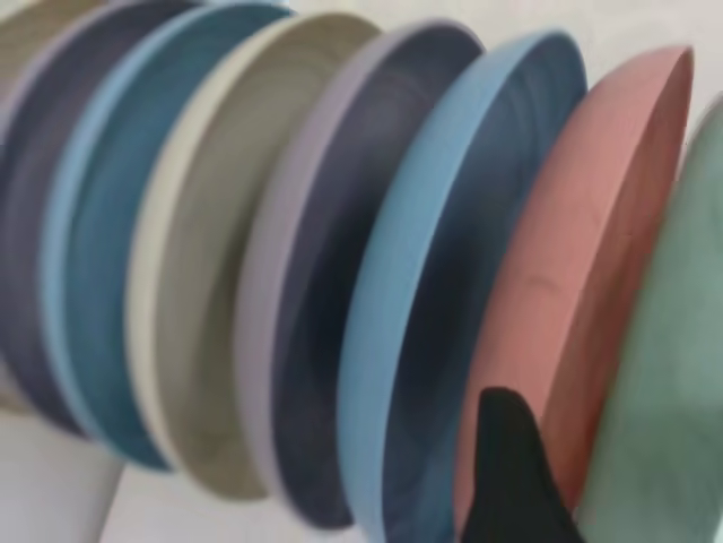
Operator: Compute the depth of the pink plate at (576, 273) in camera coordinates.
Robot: 6.1 inches
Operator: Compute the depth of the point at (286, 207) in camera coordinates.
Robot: 7.8 inches
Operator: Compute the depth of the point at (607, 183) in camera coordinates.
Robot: 6.3 inches
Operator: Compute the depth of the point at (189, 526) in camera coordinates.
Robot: 16.2 inches
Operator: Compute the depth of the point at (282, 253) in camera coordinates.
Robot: 7.6 inches
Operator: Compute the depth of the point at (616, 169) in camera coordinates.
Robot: 6.3 inches
